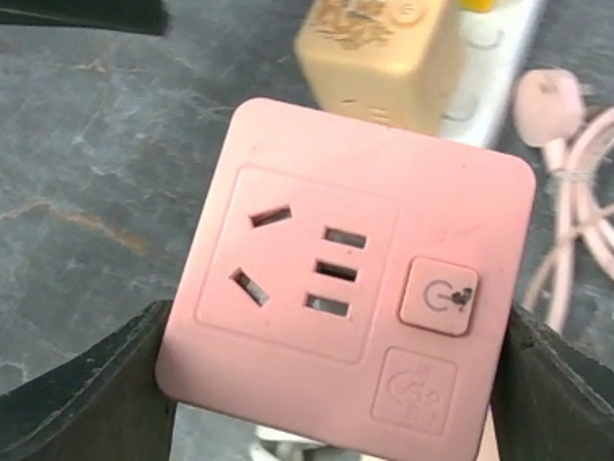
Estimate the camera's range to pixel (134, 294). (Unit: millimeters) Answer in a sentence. I'd estimate 367 mm.
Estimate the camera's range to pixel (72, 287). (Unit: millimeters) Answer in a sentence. I'd estimate 377 mm.
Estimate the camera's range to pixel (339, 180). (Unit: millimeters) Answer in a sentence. I'd estimate 129 mm.
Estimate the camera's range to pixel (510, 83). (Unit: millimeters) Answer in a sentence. I'd estimate 336 mm.
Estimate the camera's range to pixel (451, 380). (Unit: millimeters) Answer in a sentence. I'd estimate 120 mm.
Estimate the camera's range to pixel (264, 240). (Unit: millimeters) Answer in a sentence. I'd estimate 128 mm.
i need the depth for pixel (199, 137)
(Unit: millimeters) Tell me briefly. 396 mm.
